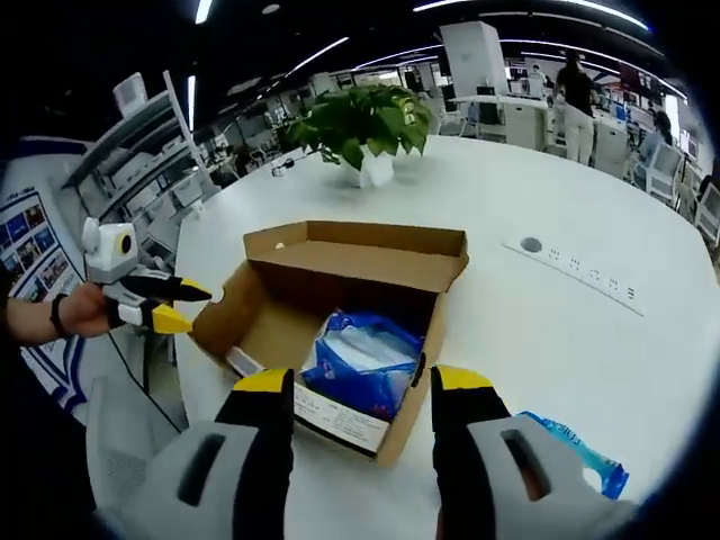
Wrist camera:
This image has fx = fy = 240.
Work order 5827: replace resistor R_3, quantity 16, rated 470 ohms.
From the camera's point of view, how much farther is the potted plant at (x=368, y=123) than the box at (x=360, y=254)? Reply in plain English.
13.2 centimeters.
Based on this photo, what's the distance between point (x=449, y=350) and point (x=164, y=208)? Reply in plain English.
237.9 centimeters or so.
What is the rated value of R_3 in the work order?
R_3 is rated at 470 ohms.
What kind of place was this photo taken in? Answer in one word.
Office
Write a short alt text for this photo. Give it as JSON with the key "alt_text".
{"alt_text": "Grippers with yellow tips around an open box on a white table, with a leafy plant and people in the background"}
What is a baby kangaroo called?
A joey
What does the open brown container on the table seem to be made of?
It seems to be made of cardboard.
